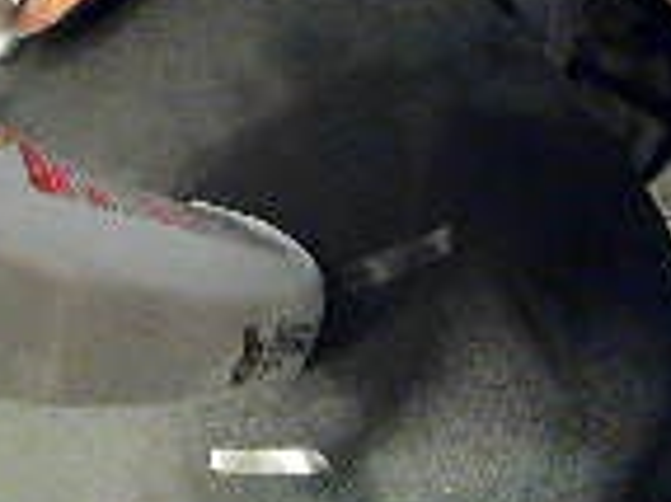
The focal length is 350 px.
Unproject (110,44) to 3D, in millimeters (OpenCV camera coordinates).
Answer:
(-190, -174, 225)

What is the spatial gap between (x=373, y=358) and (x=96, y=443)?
0.493 ft

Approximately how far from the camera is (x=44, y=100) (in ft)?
0.769

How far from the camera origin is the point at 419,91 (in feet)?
0.510

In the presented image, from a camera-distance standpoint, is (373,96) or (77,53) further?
(77,53)

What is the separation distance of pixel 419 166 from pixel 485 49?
0.223ft

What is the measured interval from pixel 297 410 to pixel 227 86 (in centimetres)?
17.0

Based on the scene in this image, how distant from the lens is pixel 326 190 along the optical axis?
158mm

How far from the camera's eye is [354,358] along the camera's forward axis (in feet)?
0.469

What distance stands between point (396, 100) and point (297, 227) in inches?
2.90

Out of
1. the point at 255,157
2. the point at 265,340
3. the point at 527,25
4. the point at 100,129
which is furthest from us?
the point at 527,25

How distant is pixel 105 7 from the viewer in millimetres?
244

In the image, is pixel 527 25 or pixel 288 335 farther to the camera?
pixel 527 25

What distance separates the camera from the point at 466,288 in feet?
0.455

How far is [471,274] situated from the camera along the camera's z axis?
139 mm

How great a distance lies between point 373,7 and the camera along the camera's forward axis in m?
0.170

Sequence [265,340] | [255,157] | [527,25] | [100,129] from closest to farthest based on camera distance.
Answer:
1. [265,340]
2. [255,157]
3. [100,129]
4. [527,25]

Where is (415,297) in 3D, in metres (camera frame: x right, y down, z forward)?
(0.031, 0.018, 0.142)

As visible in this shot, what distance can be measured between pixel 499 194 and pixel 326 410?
10.5 centimetres

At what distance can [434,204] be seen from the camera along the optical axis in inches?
5.76

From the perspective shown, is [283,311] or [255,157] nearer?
[283,311]

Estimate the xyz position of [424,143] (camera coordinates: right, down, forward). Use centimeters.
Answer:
(4.0, -4.4, 15.1)

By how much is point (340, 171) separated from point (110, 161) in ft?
0.503
